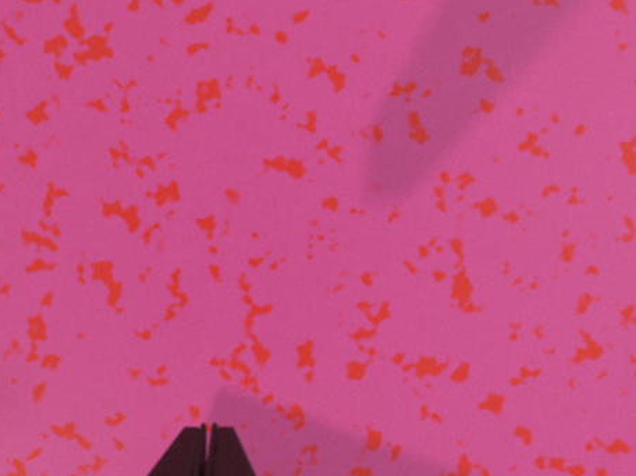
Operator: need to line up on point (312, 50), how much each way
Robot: 0.020 m right / 0.076 m up
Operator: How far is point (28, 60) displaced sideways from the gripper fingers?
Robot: 0.041 m left
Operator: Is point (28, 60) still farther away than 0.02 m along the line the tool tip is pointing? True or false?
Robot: true
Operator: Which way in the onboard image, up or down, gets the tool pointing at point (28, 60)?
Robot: up
